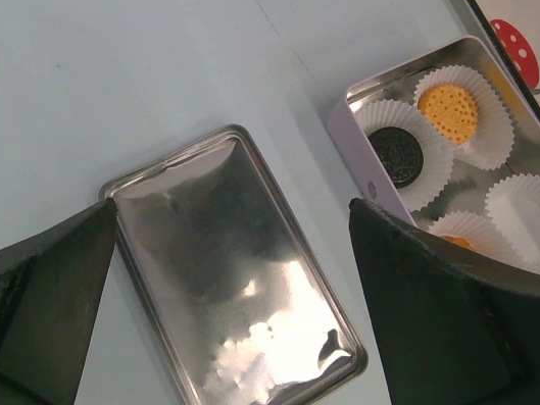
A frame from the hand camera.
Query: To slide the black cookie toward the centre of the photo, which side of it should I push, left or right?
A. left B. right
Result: B.
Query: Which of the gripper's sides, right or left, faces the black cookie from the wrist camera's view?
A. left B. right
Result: B.
